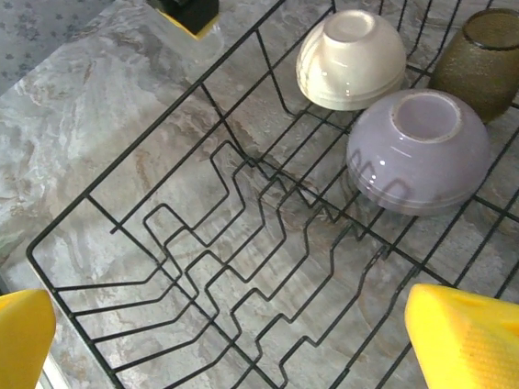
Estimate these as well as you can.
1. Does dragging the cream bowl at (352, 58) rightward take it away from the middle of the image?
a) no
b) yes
b)
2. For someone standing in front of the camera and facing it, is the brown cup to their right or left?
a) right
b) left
b)
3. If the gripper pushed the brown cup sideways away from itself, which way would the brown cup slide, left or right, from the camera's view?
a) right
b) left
a)
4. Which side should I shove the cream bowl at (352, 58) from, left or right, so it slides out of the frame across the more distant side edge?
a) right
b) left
a)
